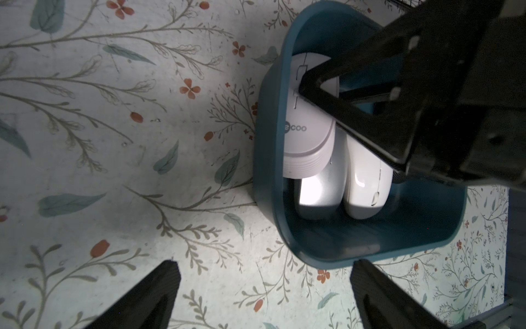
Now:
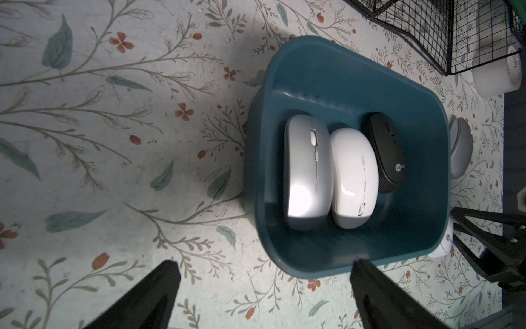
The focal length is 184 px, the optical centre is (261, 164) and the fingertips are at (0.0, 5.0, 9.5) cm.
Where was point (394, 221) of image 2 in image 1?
[405, 213]
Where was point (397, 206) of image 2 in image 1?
[408, 197]
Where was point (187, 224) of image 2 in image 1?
[193, 211]
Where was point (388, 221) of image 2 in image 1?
[399, 213]
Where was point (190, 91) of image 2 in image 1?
[197, 66]
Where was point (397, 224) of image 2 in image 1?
[408, 216]
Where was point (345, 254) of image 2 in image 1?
[356, 245]
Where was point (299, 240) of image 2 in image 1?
[311, 230]
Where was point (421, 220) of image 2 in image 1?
[431, 214]
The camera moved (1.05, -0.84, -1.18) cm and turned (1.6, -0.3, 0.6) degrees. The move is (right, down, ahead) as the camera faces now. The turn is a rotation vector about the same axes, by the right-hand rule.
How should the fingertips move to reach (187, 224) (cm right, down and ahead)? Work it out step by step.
Same point in image 1: (193, 211)
Lens distortion: small
With the camera's turn undone = (193, 211) rotated by (-1.6, 0.3, -0.6) degrees = (194, 217)
Parallax in x = 194 − 187 = 7 px, too small to triangulate
Depth ≈ 15.6 cm
Right of the camera ≈ -6.3 cm
Down from the camera ≈ 4.8 cm
Offset = (right, down, depth) − fingertips = (-6.3, 4.8, 15.6) − (0.0, 5.0, 9.5) = (-6.3, -0.2, 6.1) cm
Between the fingers? no
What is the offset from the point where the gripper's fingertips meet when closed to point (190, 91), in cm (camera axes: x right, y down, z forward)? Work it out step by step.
Same point in image 1: (197, 66)
Lens distortion: small, but non-square pixels can throw off triangulation
Depth ≈ 15.9 cm
Right of the camera ≈ -6.2 cm
Down from the camera ≈ -5.9 cm
Offset = (right, down, depth) − fingertips = (-6.2, -5.9, 15.9) − (0.0, 5.0, 9.5) = (-6.2, -10.9, 6.4) cm
Between the fingers? no
